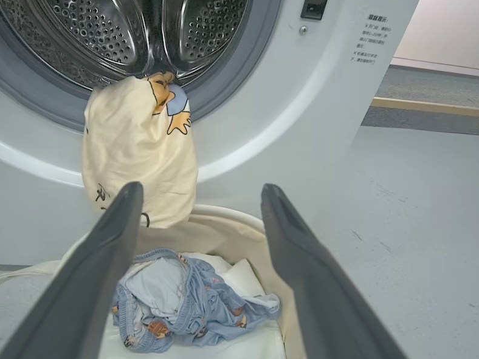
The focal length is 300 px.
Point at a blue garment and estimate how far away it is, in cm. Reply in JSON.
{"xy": [189, 306], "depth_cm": 34.7}
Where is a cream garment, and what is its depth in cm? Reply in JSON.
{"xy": [134, 148], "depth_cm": 32.9}
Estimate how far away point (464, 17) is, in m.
1.274
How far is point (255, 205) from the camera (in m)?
0.447
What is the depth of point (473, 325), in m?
0.556
